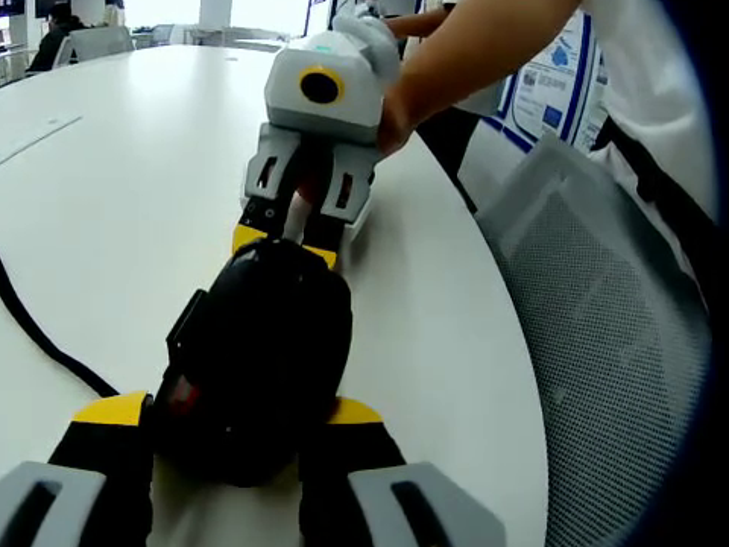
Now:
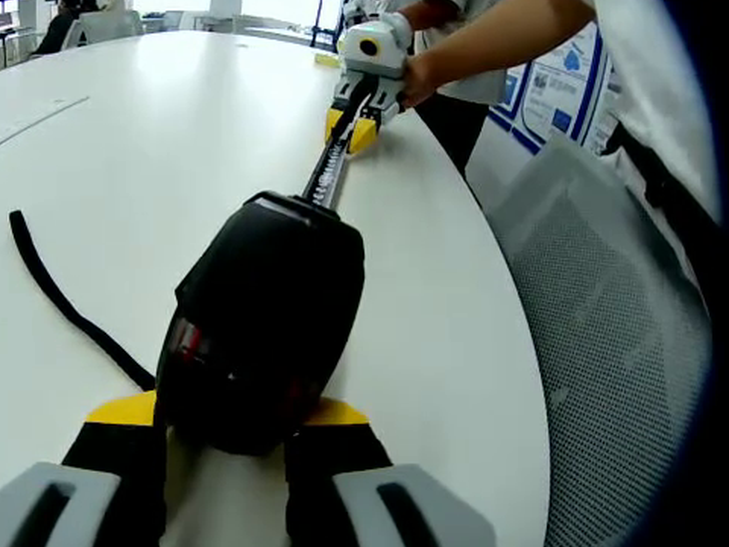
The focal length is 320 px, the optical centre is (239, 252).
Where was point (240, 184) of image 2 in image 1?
[232, 196]
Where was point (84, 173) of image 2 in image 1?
[78, 196]
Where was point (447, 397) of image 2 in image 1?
[447, 406]
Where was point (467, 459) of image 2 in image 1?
[469, 466]
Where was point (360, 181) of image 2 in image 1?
hidden
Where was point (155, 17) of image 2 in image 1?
[145, 32]
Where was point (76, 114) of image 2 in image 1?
[69, 135]
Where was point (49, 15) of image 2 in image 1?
[40, 32]
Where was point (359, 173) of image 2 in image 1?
hidden
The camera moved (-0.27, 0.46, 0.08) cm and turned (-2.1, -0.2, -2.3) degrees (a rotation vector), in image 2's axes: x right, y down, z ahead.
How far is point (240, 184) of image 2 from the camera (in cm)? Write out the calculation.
Same point in image 1: (232, 196)
Lens distortion: small
With the camera's turn undone = (232, 196) rotated by (2.1, 0.2, 2.3) degrees = (236, 184)
Parallax in x = 236 - 240 = -4 px, too small to triangulate
Estimated depth ≈ 26.4 cm
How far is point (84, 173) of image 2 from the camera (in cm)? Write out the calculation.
Same point in image 1: (78, 196)
Lens distortion: too large to triangulate
Estimated depth ≈ 25.2 cm
